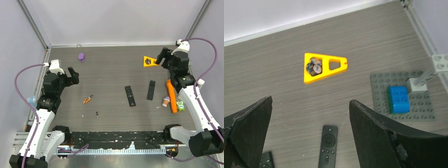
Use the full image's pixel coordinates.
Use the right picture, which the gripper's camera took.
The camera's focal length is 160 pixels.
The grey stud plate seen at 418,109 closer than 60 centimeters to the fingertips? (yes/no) yes
